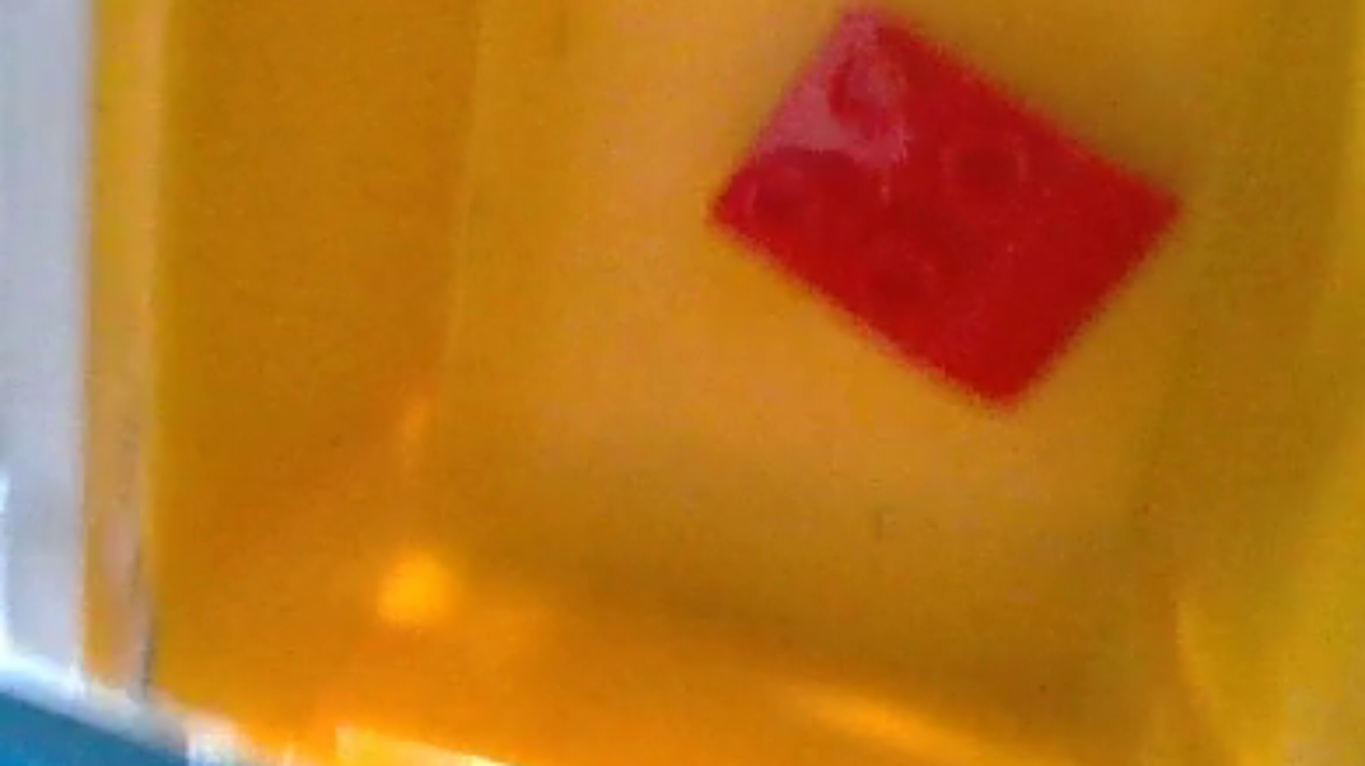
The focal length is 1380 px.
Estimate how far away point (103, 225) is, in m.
0.133
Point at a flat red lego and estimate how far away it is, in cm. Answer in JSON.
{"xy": [950, 204], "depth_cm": 16.1}
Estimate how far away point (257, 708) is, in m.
0.171
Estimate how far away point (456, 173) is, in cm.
19.6
